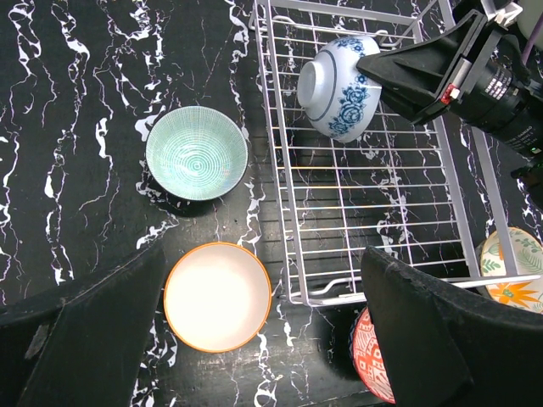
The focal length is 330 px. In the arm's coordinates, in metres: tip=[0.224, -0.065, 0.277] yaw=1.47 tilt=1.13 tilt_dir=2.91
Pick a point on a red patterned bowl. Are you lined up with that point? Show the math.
Red patterned bowl: at (366, 358)
Going straight down, the gripper lands at: (207, 270)
Error right in the image: about 0.200 m
Error up in the image: about -0.102 m
Image right, in the arm's axes = (cos(yaw), sin(yaw)) = (cos(1.47), sin(1.47)) = (0.101, 0.995)
Image up, in the arm's axes = (-sin(yaw), cos(yaw)) = (-0.995, 0.101)
Move = error right * image right + error up * image up = 0.200 * (0.101, 0.995) + (-0.102) * (-0.995, 0.101) = (0.122, 0.189) m
Goal = tip + move = (0.224, -0.065) + (0.122, 0.189) = (0.346, 0.124) m
Length of the move = sqrt(0.122^2 + 0.189^2) = 0.225 m
Lined up (within 0.02 m)? 0.225 >= 0.02, so no
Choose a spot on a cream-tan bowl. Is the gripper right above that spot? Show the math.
Cream-tan bowl: at (217, 292)
Going straight down, the gripper lands at: (207, 270)
Error right in the image: about 0.013 m
Error up in the image: about -0.024 m
Image right, in the arm's axes = (cos(yaw), sin(yaw)) = (cos(1.47), sin(1.47)) = (0.101, 0.995)
Image up, in the arm's axes = (-sin(yaw), cos(yaw)) = (-0.995, 0.101)
Move = error right * image right + error up * image up = 0.013 * (0.101, 0.995) + (-0.024) * (-0.995, 0.101) = (0.025, 0.011) m
Goal = tip + move = (0.224, -0.065) + (0.025, 0.011) = (0.249, -0.054) m
Length of the move = sqrt(0.025^2 + 0.011^2) = 0.027 m
Lined up (within 0.02 m)? 0.027 >= 0.02, so no
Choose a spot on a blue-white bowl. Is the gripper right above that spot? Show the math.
Blue-white bowl: at (338, 97)
Going straight down, the gripper lands at: (207, 270)
Error right in the image: about 0.111 m
Error up in the image: about 0.167 m
Image right, in the arm's axes = (cos(yaw), sin(yaw)) = (cos(1.47), sin(1.47)) = (0.101, 0.995)
Image up, in the arm's axes = (-sin(yaw), cos(yaw)) = (-0.995, 0.101)
Move = error right * image right + error up * image up = 0.111 * (0.101, 0.995) + 0.167 * (-0.995, 0.101) = (-0.155, 0.127) m
Goal = tip + move = (0.224, -0.065) + (-0.155, 0.127) = (0.069, 0.062) m
Length of the move = sqrt((-0.155)^2 + 0.127^2) = 0.200 m
Lined up (within 0.02 m)? 0.200 >= 0.02, so no
